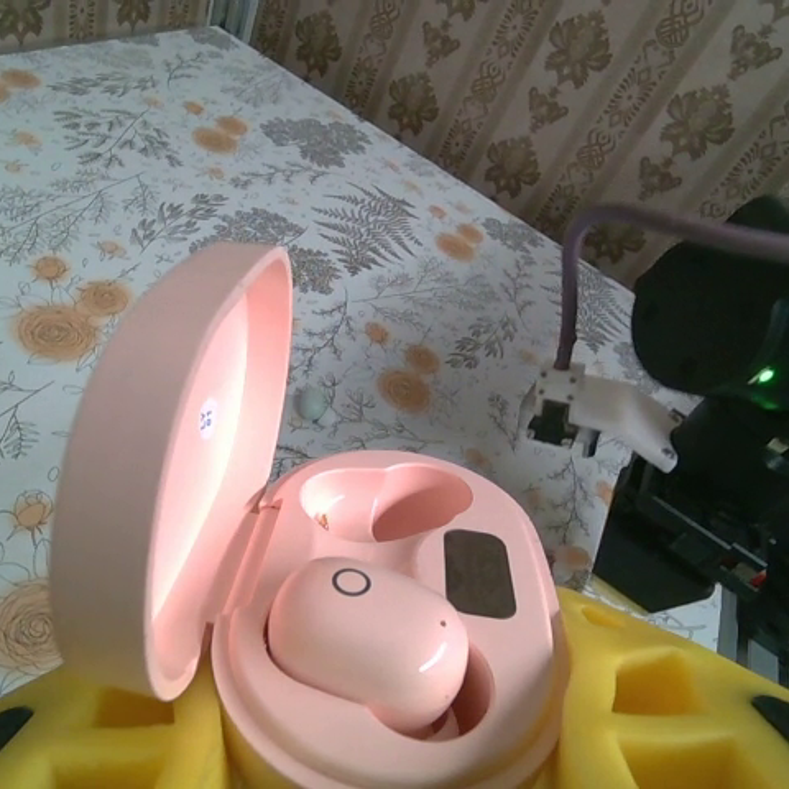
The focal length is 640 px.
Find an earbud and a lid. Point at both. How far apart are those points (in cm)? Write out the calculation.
Earbud: at (362, 633), depth ~ 7.1 cm
Lid: at (219, 303), depth ~ 7.5 cm
Gap in the image plane ~ 4.1 cm
Depth gap = 7.5 - 7.1 = 0.4 cm
Total distance = sqrt(gap in the image plane**2 + depth gap**2) = sqrt(4.1**2 + 0.4**2) = 4.1 cm
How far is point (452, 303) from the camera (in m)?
0.542
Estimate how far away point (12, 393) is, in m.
0.331
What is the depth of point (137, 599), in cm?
6.3
